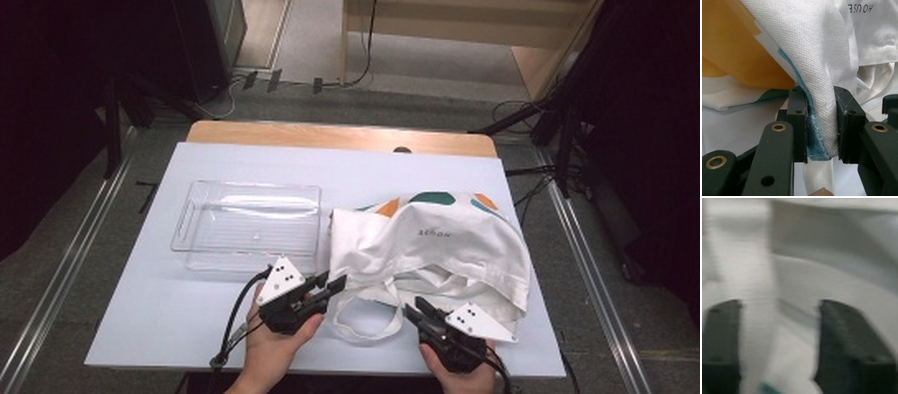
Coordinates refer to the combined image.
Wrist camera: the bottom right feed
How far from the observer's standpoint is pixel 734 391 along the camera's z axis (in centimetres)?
7.3

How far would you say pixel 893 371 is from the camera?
2.98 inches

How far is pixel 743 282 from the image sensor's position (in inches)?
5.44

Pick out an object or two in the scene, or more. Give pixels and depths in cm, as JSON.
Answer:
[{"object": "white handle strap", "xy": [742, 248], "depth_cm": 14.2}]

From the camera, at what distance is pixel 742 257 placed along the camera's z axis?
5.54 inches
